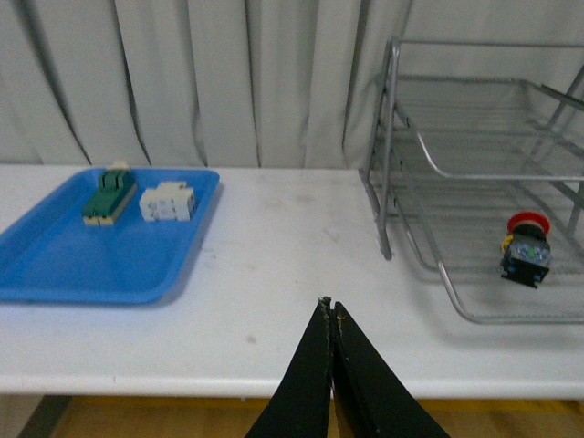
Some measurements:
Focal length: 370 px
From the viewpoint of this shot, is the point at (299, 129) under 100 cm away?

yep

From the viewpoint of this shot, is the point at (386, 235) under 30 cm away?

nope

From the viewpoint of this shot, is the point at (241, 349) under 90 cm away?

yep

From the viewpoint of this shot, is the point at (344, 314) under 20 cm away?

yep

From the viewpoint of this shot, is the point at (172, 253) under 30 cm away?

nope

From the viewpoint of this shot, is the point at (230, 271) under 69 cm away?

yep

